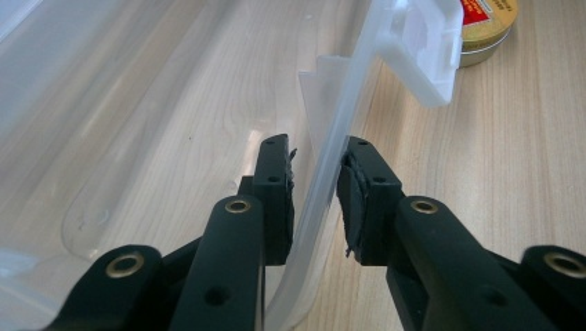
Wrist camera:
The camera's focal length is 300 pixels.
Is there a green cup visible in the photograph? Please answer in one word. No
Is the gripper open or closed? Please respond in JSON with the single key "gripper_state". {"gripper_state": "open"}
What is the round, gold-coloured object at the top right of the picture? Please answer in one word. Tin
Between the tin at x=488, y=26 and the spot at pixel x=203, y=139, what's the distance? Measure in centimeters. Around 20.3 cm
